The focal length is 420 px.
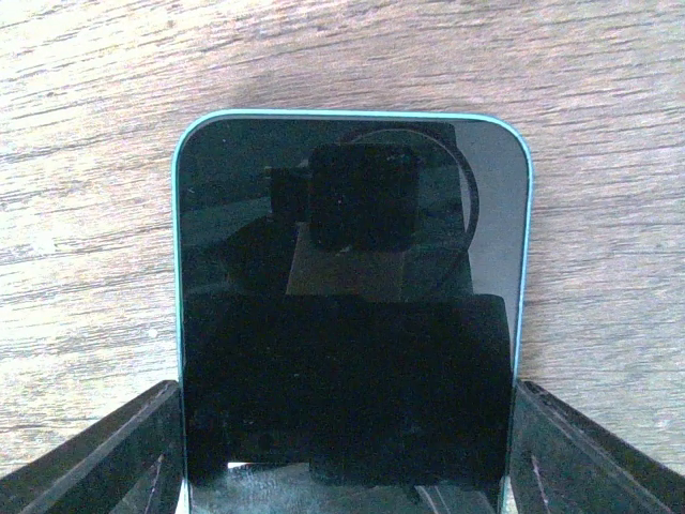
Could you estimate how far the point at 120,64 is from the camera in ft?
0.310

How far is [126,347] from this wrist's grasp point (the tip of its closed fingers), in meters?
0.059

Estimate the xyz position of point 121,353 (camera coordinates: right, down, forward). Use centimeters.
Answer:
(-5.7, 2.5, 10.7)

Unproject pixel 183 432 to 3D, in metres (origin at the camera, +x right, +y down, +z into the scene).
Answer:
(-0.035, 0.039, 0.092)

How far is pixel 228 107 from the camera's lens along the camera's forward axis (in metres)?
0.093

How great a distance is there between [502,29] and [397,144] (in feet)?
0.109

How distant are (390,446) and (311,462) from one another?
0.017m

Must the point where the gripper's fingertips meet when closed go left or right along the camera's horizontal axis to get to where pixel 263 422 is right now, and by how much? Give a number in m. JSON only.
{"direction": "left", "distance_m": 0.017}

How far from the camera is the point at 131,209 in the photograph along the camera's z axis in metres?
0.100

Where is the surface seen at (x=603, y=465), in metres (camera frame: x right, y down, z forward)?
(0.039, 0.031, 0.061)

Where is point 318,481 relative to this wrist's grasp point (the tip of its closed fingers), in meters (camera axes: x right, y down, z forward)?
(-0.006, 0.013, -0.007)

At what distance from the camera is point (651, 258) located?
0.288ft

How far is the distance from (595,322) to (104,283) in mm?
117

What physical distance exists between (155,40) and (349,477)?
0.104 metres

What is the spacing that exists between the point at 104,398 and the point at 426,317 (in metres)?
0.088

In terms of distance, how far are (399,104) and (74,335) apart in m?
0.100

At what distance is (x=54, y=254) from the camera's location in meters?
0.105

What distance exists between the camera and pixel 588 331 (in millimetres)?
92

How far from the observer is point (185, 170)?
8.1 cm

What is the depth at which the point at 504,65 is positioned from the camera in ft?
0.279

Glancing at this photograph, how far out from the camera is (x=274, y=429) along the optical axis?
0.086 m
